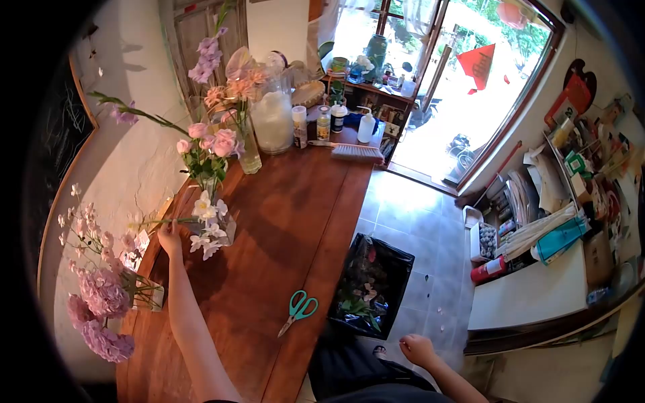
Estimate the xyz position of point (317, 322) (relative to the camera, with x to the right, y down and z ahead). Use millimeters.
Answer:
(-80, 375, 631)

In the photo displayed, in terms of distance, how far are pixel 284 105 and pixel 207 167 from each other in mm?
472

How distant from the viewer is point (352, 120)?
44.57 inches

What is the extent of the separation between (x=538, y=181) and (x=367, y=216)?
1.426m

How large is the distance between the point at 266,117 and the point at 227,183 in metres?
0.380

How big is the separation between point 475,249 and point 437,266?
1.269 ft

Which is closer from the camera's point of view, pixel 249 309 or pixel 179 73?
pixel 249 309

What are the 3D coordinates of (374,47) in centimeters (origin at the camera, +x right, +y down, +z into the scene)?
(23.3, -114.5, 108.2)

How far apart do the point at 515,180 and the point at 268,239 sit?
176.0 centimetres

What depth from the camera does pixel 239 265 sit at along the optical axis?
2.338 feet

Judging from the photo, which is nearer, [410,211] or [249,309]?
[249,309]

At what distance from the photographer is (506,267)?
110.5 cm

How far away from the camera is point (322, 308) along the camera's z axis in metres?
0.661

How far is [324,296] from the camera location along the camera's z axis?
0.683m

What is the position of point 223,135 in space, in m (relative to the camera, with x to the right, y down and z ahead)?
(-0.305, -0.200, 0.448)

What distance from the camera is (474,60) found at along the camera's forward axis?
0.894 m

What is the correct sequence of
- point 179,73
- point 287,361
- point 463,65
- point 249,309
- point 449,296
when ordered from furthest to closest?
point 449,296
point 463,65
point 179,73
point 249,309
point 287,361

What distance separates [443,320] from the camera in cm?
129.1

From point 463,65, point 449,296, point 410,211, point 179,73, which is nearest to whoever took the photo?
point 179,73

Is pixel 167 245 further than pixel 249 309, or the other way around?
pixel 249 309

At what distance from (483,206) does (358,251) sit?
4.949 feet

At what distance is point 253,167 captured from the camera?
910 mm

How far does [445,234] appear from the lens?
5.611 feet
